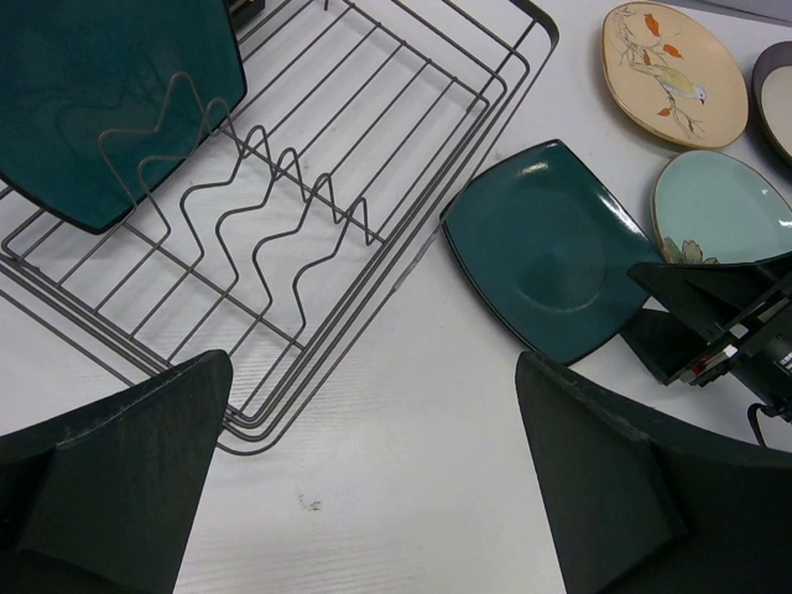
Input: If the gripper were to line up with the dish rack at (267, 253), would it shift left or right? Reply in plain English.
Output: Left, that's it.
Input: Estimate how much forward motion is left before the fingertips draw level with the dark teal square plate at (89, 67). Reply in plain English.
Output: Around 7.3 inches forward.
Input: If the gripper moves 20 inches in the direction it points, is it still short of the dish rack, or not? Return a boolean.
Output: False
